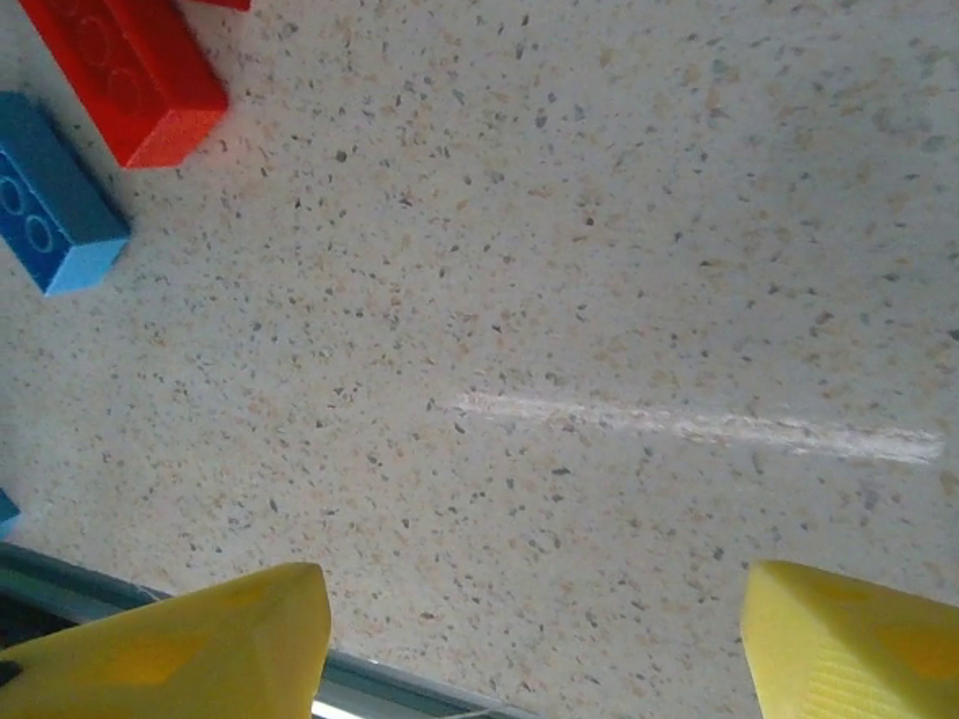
Work out how far the gripper fingertips are from the red lego near [121, 41]. Answer in centimeters. Digits only.
18.5

